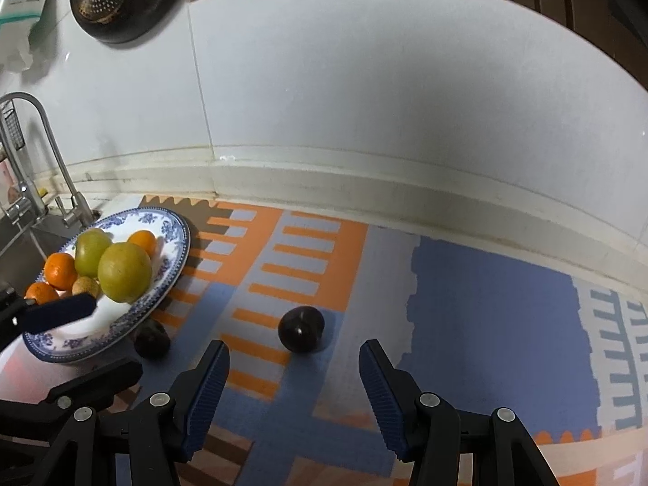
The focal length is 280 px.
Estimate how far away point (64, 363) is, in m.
0.165
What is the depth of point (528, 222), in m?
0.208
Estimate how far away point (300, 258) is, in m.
0.237
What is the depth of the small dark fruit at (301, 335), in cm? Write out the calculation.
Physical size: about 2.8 cm
Edges: (301, 306), (301, 352)
Size in pixels = 352 - 306 = 46 px
Distance from the camera = focal length * physical size / size in pixels = 280 * 2.8 / 46 = 17.0 cm
